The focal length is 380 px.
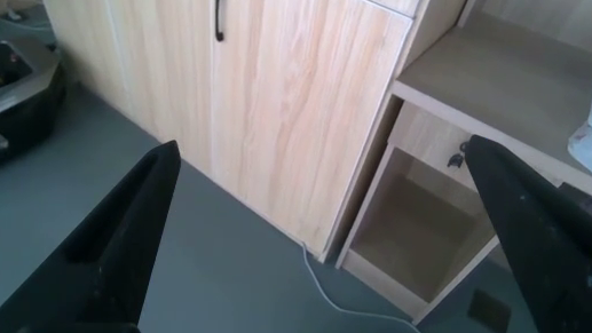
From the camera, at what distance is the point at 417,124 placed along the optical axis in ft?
2.24

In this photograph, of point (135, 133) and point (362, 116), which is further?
point (135, 133)

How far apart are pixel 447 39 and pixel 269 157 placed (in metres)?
0.47

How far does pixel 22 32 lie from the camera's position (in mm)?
1515

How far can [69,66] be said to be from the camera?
1.32 m

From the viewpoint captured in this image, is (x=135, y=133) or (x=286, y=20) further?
(x=135, y=133)

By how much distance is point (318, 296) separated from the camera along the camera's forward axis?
1.03 m

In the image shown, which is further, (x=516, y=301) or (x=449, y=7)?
(x=516, y=301)

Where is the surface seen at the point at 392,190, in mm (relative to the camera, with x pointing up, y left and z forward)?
(-75, -291, 1172)

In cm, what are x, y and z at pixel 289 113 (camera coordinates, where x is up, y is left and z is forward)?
(11.4, 1.7, 83.1)

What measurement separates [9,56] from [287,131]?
3.274 feet

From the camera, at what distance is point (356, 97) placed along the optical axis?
0.71 meters

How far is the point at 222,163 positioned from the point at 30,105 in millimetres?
619

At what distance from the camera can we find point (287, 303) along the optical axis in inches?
39.67

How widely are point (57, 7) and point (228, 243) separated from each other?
0.90 m

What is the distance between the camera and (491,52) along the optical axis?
0.77 m

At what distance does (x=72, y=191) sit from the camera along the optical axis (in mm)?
1103

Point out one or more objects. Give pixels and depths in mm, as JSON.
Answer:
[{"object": "grey floor", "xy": [241, 286], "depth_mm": 1018}, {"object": "cabinet doors", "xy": [298, 80], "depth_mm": 767}]
